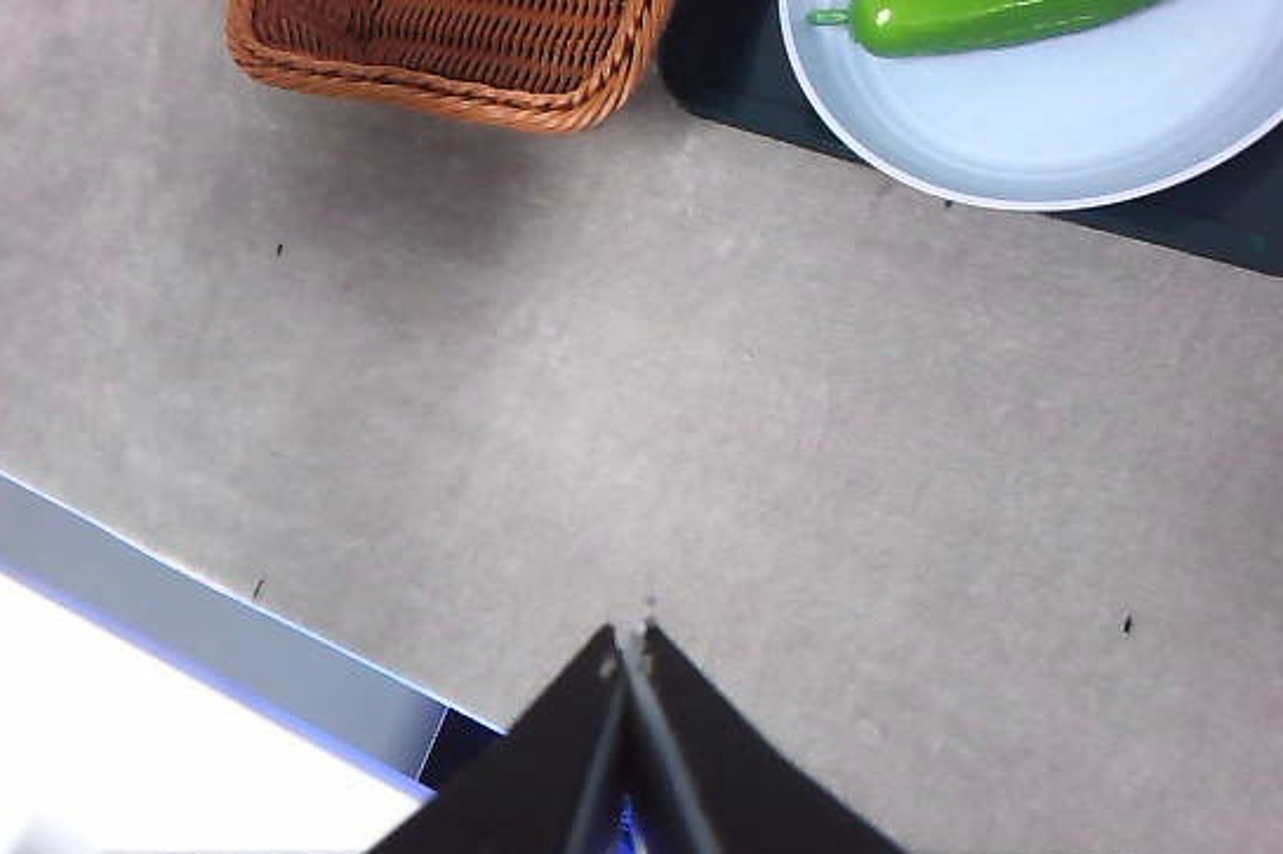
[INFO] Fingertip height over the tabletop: 274 millimetres
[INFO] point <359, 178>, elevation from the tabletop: 0 millimetres
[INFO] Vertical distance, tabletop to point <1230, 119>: 19 millimetres
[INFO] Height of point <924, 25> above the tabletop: 33 millimetres
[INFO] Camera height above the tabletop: 395 millimetres
